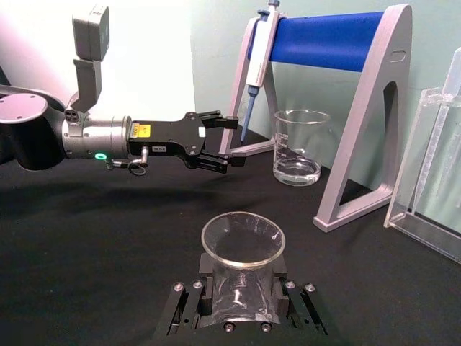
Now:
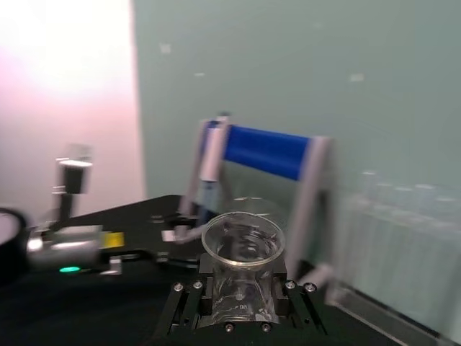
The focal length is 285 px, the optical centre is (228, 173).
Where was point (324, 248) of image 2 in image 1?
[384, 165]
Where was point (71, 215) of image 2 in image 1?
[97, 92]
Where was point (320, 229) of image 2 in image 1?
[381, 144]
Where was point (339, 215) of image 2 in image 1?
[409, 124]
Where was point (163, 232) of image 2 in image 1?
[198, 129]
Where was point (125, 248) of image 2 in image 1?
[153, 139]
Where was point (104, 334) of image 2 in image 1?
[139, 226]
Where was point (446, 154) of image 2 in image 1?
out of view
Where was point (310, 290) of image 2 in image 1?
on the gripper
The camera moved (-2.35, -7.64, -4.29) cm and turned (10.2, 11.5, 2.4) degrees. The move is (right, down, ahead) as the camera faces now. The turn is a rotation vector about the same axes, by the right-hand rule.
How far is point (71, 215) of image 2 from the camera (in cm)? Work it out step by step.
In image 1: (97, 92)
Lens distortion: small
With the camera's turn undone = (97, 92) rotated by (-10.2, -11.5, -2.4) degrees = (23, 146)
Parallax in y = 146 - 215 = -69 px
Pixels from centre = 146 - 173 = -27 px
Depth = (focal length * move down - pixels from centre * move ahead) / parallax = (285 * (-7.64) - (-27) * (-4.29)) / (-69) = (-2177.4 - 115.83) / (-69) = -2293.23 / (-69) = 33.2 cm
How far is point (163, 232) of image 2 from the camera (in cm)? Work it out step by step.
In image 1: (198, 129)
Lens distortion: small
With the camera's turn undone = (198, 129) rotated by (-10.2, -11.5, -2.4) degrees = (138, 182)
Parallax in y = 182 - 232 = -50 px
Pixels from centre = 182 - 173 = 9 px
Depth = (focal length * move down - pixels from centre * move ahead) / parallax = (285 * (-7.64) - 9 * (-4.29)) / (-50) = (-2177.4 - (-38.61)) / (-50) = -2138.79 / (-50) = 42.8 cm
